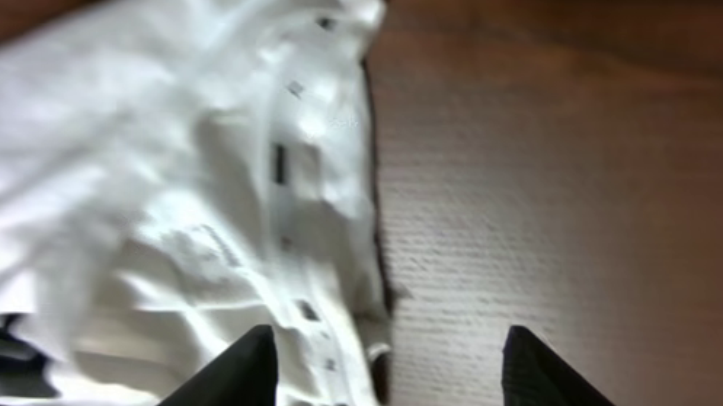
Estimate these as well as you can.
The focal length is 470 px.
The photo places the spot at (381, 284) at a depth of 0.193 m.
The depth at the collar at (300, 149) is 0.172 m.
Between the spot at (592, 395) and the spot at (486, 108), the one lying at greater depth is the spot at (486, 108).
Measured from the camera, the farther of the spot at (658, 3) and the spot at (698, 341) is the spot at (698, 341).
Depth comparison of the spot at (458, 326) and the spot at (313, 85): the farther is the spot at (458, 326).
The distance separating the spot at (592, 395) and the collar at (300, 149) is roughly 0.128 m.
